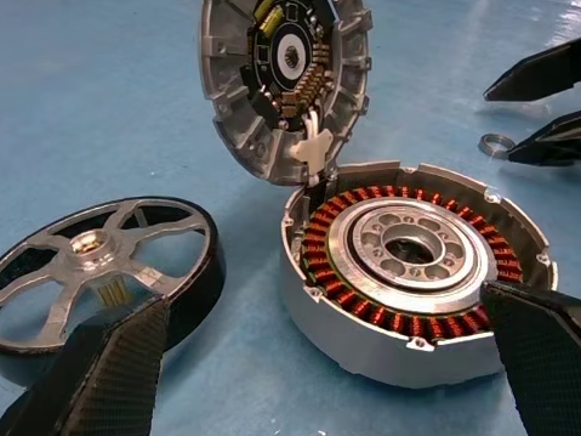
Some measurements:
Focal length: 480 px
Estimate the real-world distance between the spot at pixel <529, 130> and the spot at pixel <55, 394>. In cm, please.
Approximately 30.3 centimeters.
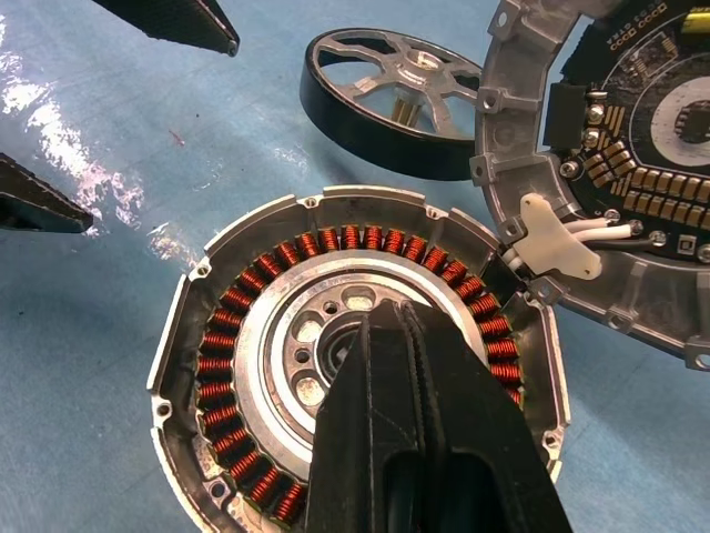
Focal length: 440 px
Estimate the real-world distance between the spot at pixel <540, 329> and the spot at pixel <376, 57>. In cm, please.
Approximately 11.3 centimeters.
